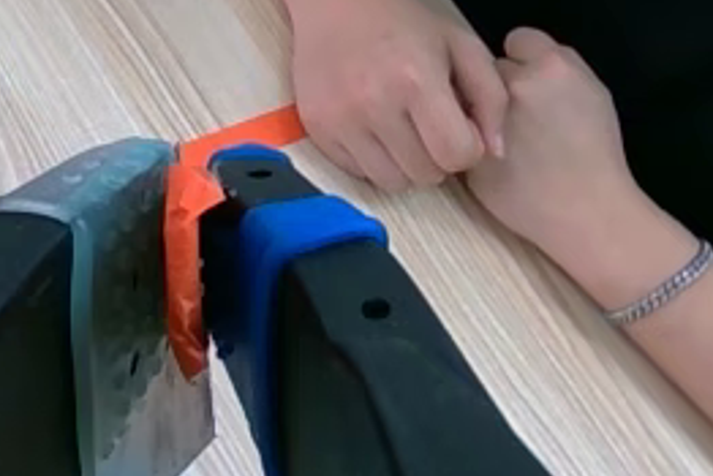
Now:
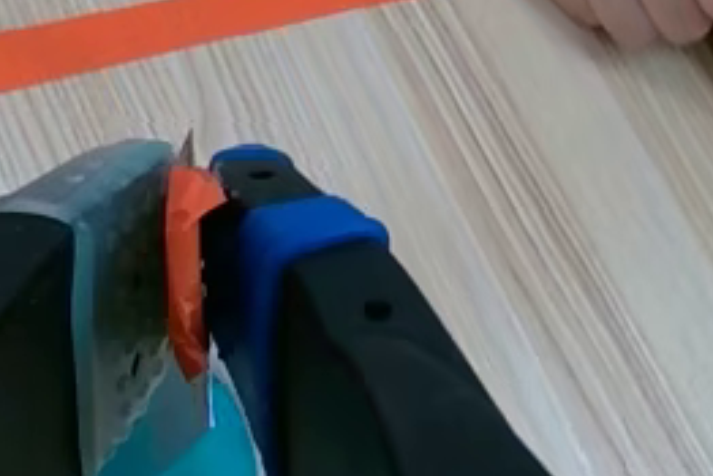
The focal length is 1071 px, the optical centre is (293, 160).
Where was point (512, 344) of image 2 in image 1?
hidden
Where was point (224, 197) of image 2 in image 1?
on the gripper
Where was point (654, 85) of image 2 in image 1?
[415, 216]
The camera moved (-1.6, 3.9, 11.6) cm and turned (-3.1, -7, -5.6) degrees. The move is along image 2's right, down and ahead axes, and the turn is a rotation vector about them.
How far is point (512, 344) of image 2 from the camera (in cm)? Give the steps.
Match in image 1: hidden, so can't triangulate
Estimated depth ≈ 34.8 cm
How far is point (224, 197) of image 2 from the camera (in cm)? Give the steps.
Match in image 1: it moves with the camera, so can't triangulate
Estimated depth ≈ 11.7 cm
